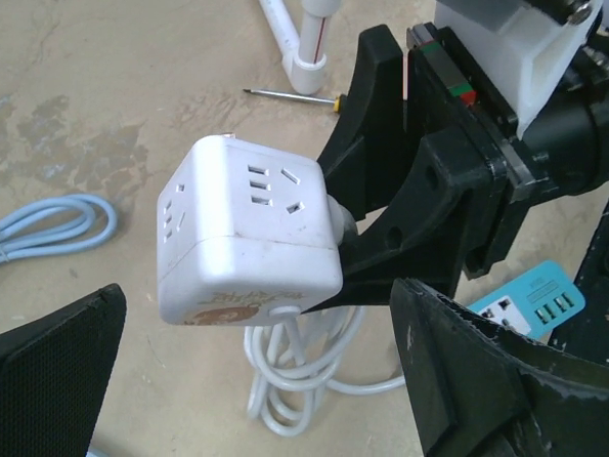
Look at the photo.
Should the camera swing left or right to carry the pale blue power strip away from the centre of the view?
left
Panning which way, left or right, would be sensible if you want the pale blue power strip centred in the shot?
right
